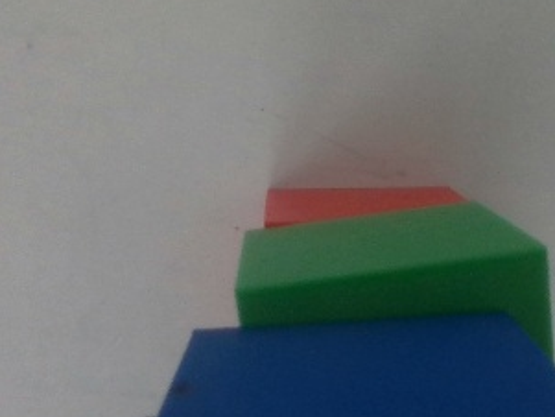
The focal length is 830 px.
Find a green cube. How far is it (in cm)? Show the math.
Pixel: (432, 261)
Opposite edges: (241, 253), (546, 282)
Size in the image = sqrt((546 - 241)**2 + (282 - 253)**2) = 306 px
True size ~ 6.2 cm
Distance from the camera = focal length * true size / size in the image = 830 * 6.2 / 306 = 16.8 cm
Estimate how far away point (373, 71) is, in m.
0.219
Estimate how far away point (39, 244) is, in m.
0.211
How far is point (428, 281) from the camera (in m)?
0.155
